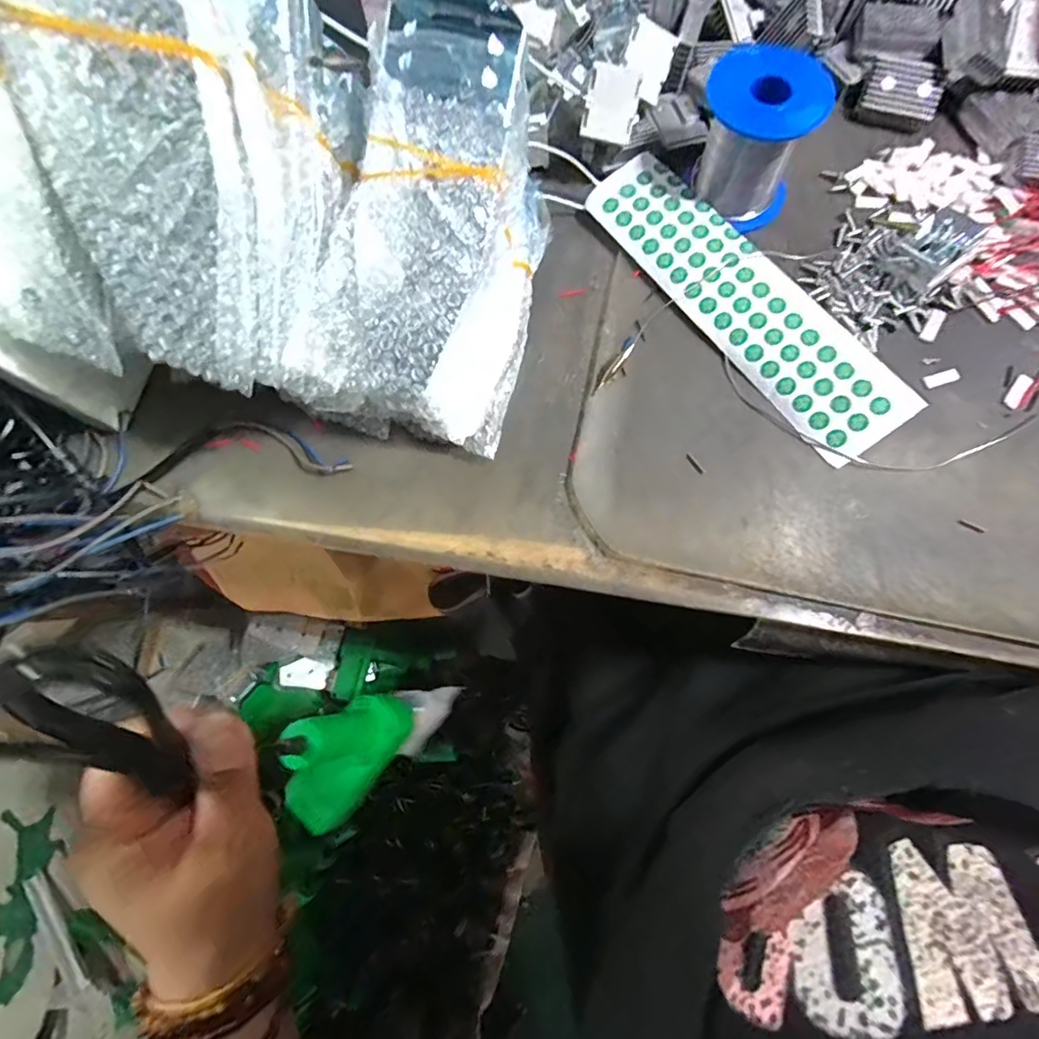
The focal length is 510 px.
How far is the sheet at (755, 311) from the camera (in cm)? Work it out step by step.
Opposite edges: (614, 170), (882, 439)
Actual size ≈ 22.0 cm
Size in pixels = √((882 - 614)² + (439 - 170)²) = 380 px
Distance from the camera = focal length × actual size / size in pixels = 510 × 22.0 / 380 = 29.5 cm
